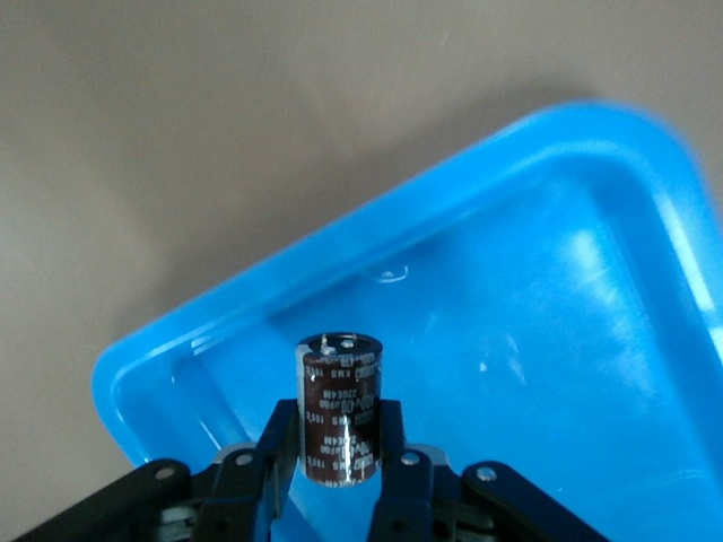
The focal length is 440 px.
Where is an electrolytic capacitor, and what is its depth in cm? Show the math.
Position in the image: (338, 407)
Opposite edges: (340, 333), (340, 486)
Span in the image = 486 - 333 = 153 px
Physical span ≈ 5.1 cm
Depth = focal length · physical span / span in the image = 440 · 5.1 / 153 = 14.7 cm
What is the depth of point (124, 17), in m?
0.178
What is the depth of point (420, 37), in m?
0.157
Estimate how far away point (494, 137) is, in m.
0.133
